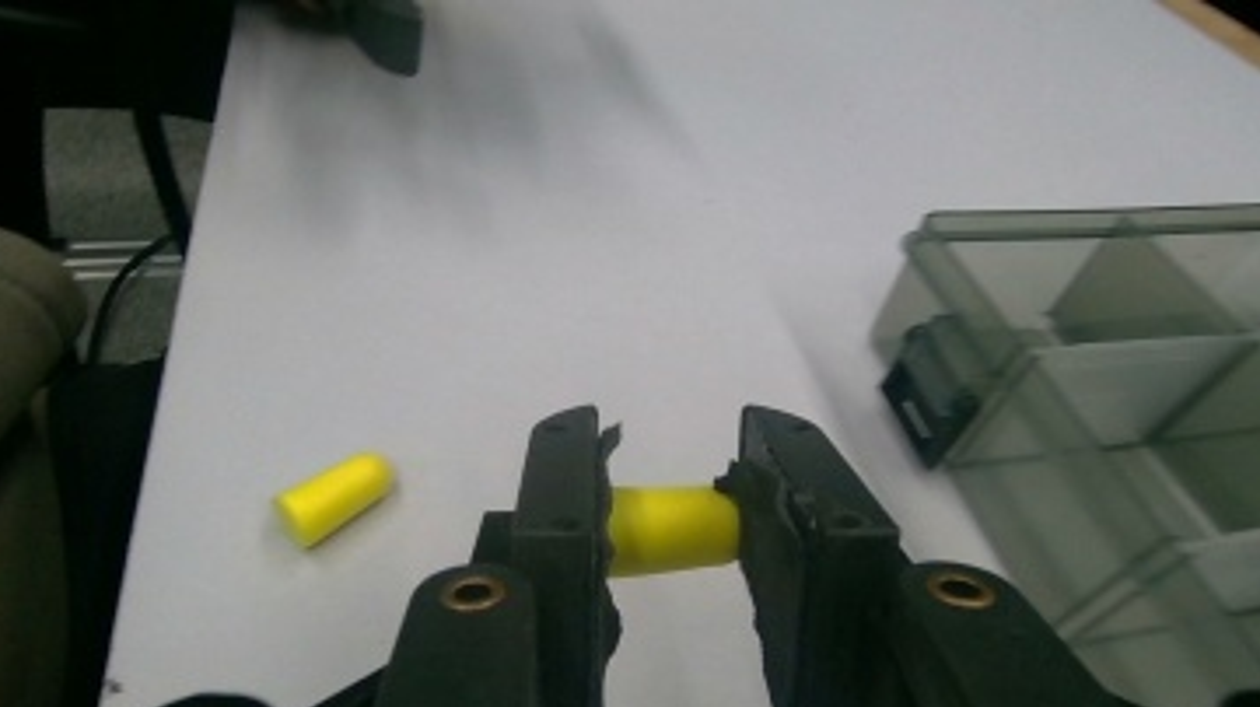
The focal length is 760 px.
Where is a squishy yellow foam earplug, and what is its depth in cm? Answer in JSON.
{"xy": [351, 484], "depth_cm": 16.1}
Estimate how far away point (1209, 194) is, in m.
0.306
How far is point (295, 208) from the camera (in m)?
0.233
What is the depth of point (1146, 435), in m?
0.202
